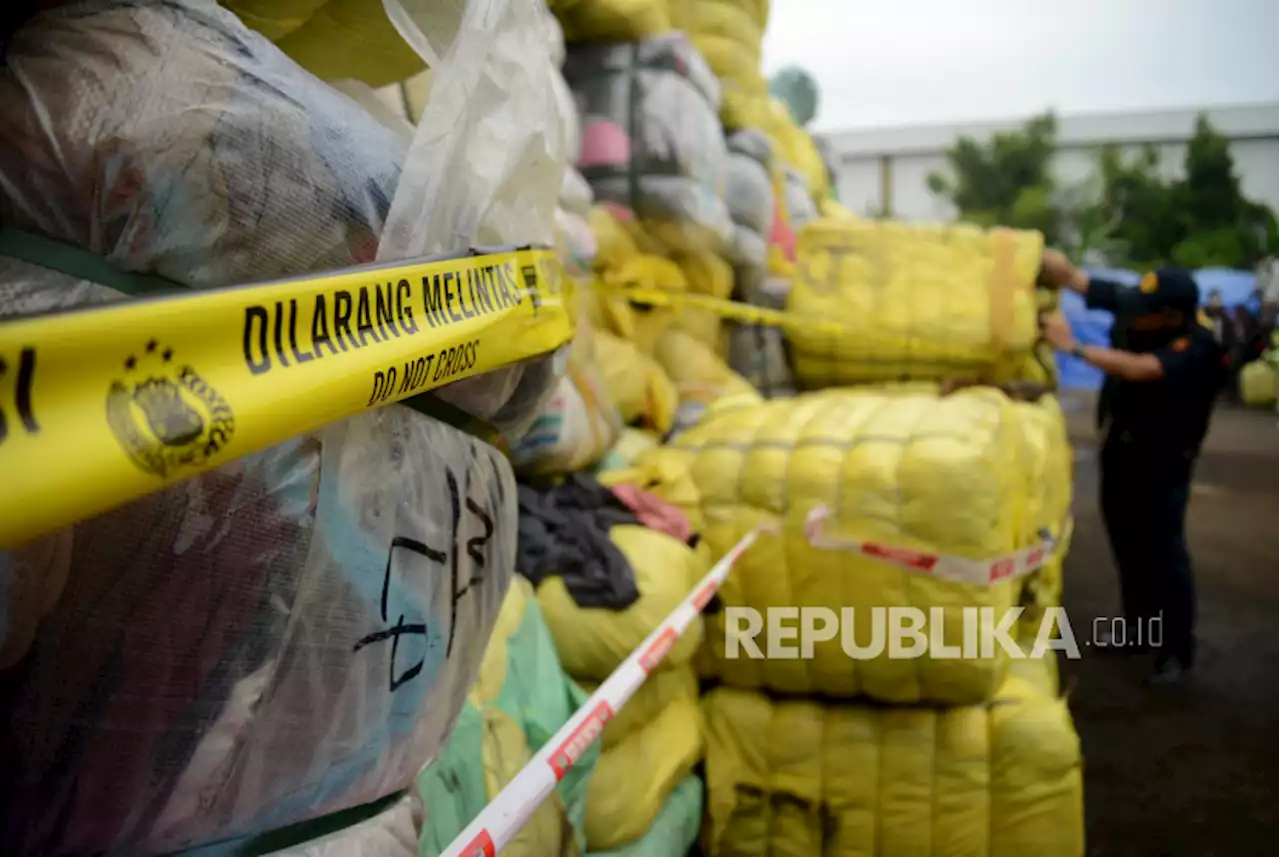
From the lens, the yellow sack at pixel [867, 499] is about 13.2 ft away.
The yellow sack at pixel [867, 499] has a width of 3.6 ft.
